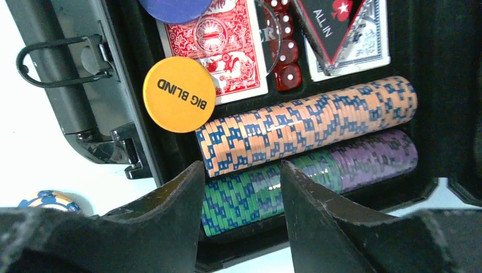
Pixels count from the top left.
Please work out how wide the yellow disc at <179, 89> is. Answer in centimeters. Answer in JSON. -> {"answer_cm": 4.6}
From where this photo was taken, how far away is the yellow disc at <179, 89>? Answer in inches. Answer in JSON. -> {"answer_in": 6.0}
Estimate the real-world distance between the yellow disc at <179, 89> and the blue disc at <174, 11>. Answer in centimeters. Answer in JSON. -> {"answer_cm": 4.5}
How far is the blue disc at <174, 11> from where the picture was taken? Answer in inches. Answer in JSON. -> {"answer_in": 5.6}
